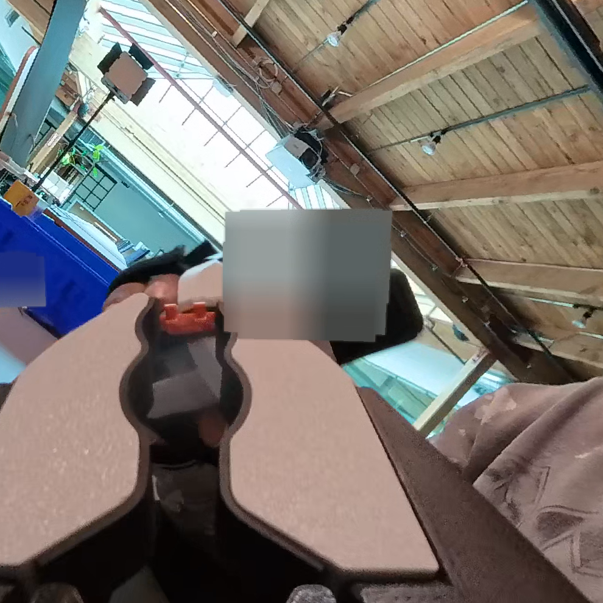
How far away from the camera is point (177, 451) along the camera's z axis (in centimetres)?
21.5

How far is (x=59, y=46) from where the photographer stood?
108.2cm

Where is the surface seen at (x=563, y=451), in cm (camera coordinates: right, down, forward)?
(17.2, 10.5, 37.7)

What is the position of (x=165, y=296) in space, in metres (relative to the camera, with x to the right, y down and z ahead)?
(-0.053, -0.001, 0.182)

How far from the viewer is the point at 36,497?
62 mm

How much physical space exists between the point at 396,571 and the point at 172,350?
11.9 cm

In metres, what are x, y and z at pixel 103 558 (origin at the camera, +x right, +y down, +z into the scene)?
(-0.027, 0.036, 0.061)

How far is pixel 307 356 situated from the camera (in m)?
0.105

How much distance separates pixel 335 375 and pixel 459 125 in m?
4.875

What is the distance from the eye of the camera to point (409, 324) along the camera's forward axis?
10.79 inches

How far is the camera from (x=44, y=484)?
0.064 m

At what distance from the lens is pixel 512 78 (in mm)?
3869

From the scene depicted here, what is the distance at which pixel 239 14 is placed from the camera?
5.153m

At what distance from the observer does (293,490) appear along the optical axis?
2.87 inches
